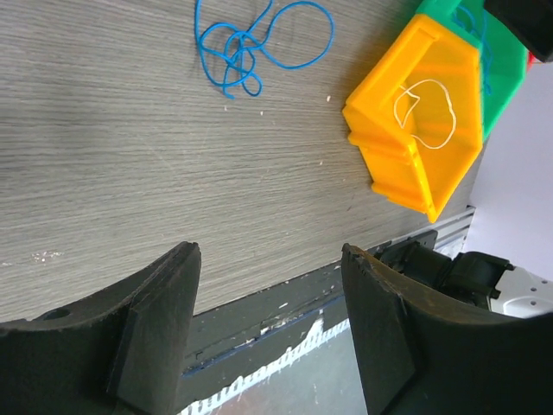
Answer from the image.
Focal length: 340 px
the yellow bin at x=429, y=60 horizontal side vs hand - right
fingers to the yellow bin forward along the gripper's pointing direction - 25 centimetres
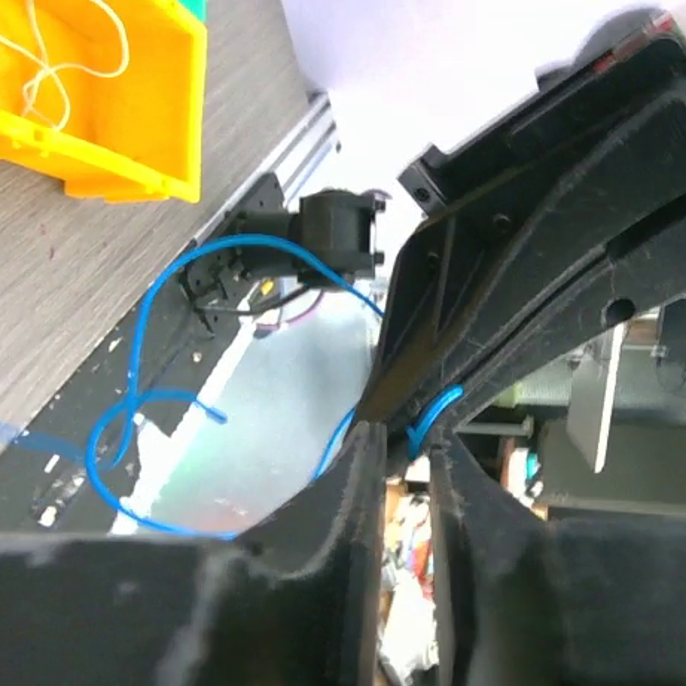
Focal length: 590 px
the yellow bin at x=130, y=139 horizontal side vs hand - left
fingers to the yellow bin forward along the gripper's pointing direction - 28 centimetres
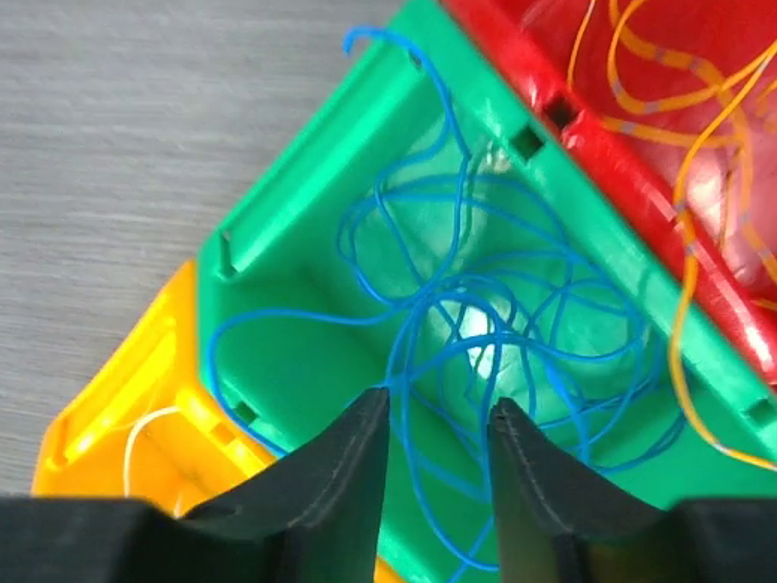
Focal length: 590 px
the orange bin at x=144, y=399 horizontal side vs hand - left
fingers to the orange bin forward along the gripper's pointing direction - 4 centimetres
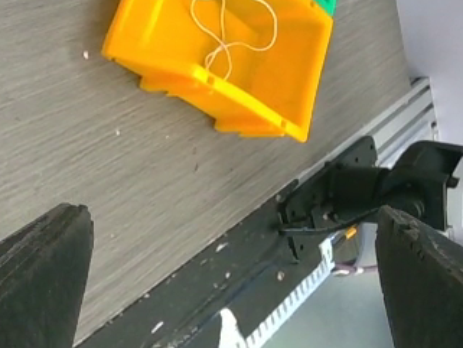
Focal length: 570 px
the yellow bin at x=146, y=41 horizontal side vs hand - left
fingers to the yellow bin forward along the gripper's pointing direction - 22 centimetres
